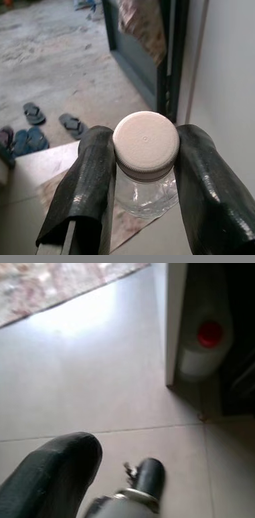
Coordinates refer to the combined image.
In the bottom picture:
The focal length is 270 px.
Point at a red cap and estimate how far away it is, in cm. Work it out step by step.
Position in the image: (206, 345)
Edges: (200, 343), (219, 324)
Apparent span = sqrt((219 - 200)^2 + (343 - 324)^2) = 27 px
True span ≈ 4.6 cm
Depth = focal length * true span / apparent span = 270 * 4.6 / 27 = 46.0 cm
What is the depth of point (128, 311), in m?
0.725
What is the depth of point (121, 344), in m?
0.716
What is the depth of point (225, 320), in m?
0.467
